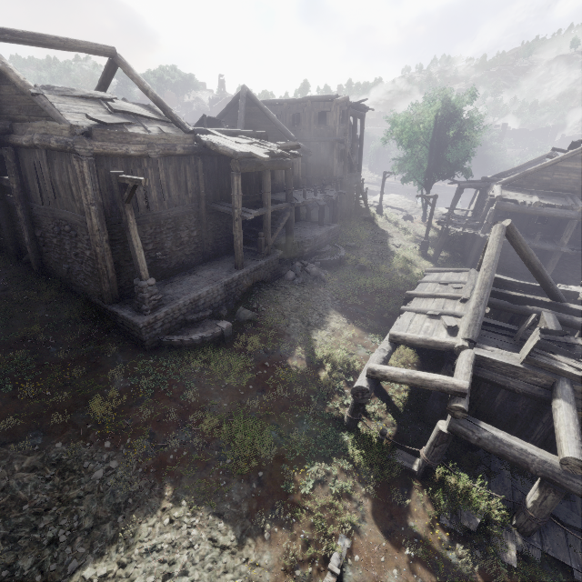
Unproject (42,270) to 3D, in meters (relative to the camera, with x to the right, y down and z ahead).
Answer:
(-11.18, -0.92, 13.09)

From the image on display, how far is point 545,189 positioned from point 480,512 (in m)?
23.0

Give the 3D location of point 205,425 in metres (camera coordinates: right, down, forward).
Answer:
(-2.49, 3.88, 8.42)

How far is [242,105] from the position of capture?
19266 millimetres

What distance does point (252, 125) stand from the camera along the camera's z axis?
830 inches

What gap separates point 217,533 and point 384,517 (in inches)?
156

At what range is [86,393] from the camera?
8758 millimetres

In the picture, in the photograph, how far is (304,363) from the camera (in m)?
11.5

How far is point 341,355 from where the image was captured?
11.9 meters

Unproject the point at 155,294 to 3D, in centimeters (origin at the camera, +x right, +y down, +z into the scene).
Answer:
(-495, 12, 1066)

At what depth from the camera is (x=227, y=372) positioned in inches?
410

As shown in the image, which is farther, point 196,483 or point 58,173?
point 58,173

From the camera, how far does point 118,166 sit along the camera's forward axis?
10469mm

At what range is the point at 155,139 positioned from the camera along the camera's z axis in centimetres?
1141

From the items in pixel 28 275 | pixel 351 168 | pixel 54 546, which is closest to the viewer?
pixel 54 546

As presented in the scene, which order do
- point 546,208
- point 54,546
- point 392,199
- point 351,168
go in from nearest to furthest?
point 54,546
point 546,208
point 351,168
point 392,199

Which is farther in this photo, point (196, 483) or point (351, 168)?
point (351, 168)

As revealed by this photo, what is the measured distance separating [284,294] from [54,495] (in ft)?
36.4

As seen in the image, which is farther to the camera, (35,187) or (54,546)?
(35,187)

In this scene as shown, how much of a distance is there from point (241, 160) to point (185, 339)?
25.6 feet

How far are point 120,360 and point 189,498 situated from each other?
17.3ft

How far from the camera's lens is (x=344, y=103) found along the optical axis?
23156 mm

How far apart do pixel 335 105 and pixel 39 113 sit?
18973 mm
